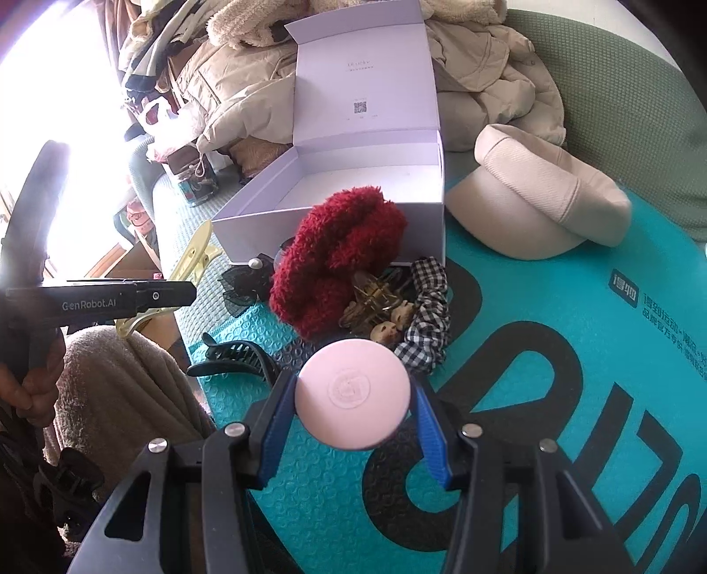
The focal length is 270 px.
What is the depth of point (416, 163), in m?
0.35
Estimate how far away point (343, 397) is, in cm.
10.9
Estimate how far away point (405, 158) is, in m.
0.35
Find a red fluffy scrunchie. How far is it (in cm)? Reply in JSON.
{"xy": [349, 234], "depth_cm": 14.9}
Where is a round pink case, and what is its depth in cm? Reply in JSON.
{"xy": [352, 393], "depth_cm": 10.9}
